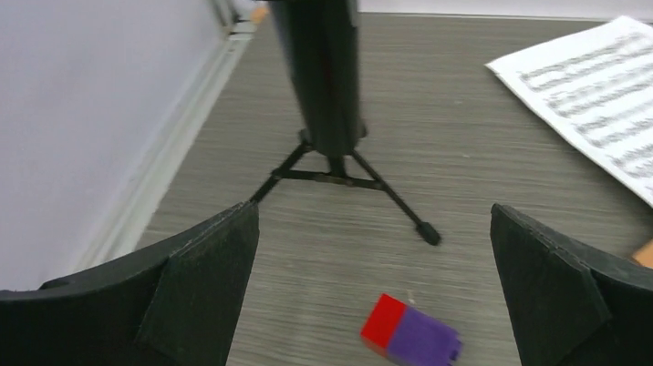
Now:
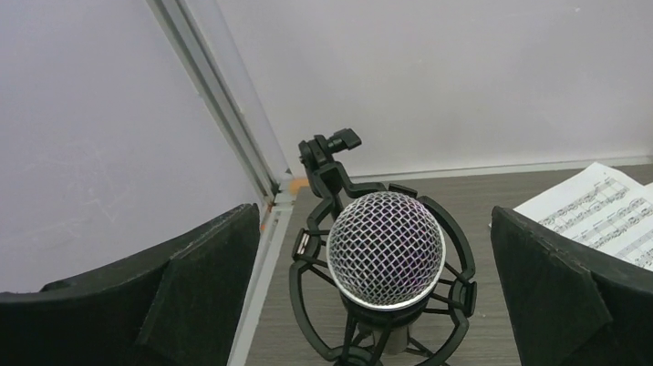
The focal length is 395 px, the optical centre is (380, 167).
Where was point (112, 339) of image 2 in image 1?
on the gripper
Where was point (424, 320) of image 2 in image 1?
[388, 155]
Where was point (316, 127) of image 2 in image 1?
out of view
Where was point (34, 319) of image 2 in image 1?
on the gripper
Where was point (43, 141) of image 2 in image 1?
out of view
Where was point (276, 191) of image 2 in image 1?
[236, 21]
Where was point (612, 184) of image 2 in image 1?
[640, 39]
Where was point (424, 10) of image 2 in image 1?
out of view
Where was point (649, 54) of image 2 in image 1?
out of view
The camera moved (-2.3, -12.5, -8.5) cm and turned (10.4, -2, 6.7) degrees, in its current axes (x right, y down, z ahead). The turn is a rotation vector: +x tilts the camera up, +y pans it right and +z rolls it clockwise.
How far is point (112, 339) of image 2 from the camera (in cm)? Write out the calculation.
Same point in image 1: it moves with the camera, so can't triangulate
Depth ≈ 6.8 cm
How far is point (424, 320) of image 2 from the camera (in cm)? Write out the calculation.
Same point in image 1: (388, 155)
Lens distortion: small
With the camera's turn undone = (388, 155) rotated by (-10.4, 2, -6.7) degrees = (405, 225)
Disparity in y = 225 - 320 = -95 px
Pixels from centre = 225 - 167 = 58 px
Depth = (focal length * move down - pixels from centre * move ahead) / disparity = (395 * (-12.5) - 58 * (-8.5)) / (-95) = (-4937.5 - (-493)) / (-95) = -4444.5 / (-95) = 46.8 cm
